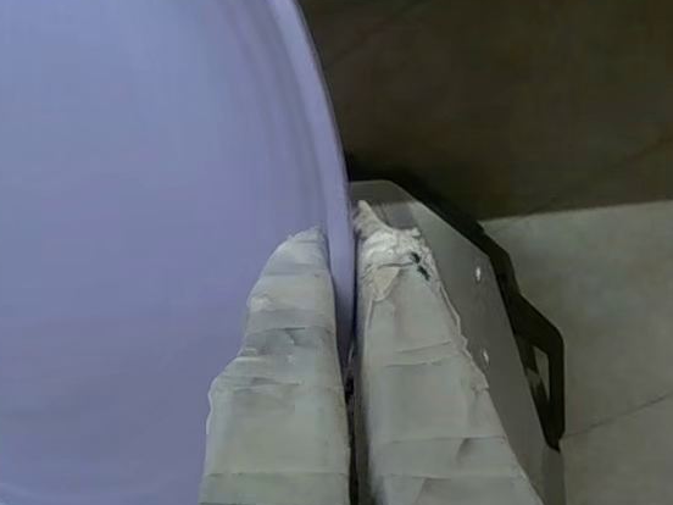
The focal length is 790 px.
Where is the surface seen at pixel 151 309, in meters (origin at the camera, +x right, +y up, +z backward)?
(-0.041, -0.013, -0.171)

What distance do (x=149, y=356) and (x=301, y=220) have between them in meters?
0.055

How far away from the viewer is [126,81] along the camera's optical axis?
153 mm

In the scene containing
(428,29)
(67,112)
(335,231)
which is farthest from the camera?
(428,29)

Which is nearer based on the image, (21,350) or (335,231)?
(335,231)

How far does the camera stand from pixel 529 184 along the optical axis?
113.7 cm

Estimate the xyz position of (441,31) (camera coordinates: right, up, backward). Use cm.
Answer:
(13.9, 29.8, -110.3)

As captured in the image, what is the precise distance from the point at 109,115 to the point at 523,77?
3.300 feet

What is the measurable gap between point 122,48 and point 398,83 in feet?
3.325

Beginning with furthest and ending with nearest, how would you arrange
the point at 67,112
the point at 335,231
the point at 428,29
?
the point at 428,29
the point at 67,112
the point at 335,231

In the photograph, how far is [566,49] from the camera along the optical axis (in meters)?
1.075

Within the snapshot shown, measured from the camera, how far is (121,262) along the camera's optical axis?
170 mm

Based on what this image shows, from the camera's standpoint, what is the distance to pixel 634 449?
1.213 meters

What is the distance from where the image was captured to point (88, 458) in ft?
0.613

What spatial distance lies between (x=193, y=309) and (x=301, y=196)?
3.9 cm

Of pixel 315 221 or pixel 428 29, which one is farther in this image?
pixel 428 29

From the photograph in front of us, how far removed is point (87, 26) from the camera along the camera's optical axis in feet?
0.496

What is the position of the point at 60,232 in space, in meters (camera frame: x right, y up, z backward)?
(-0.062, 0.004, -0.173)

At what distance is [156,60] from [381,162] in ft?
3.393

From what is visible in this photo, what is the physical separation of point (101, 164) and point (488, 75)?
1.001 meters

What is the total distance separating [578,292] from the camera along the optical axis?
45.89 inches

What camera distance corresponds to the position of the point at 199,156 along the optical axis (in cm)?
15.3

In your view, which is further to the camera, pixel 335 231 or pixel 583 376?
pixel 583 376
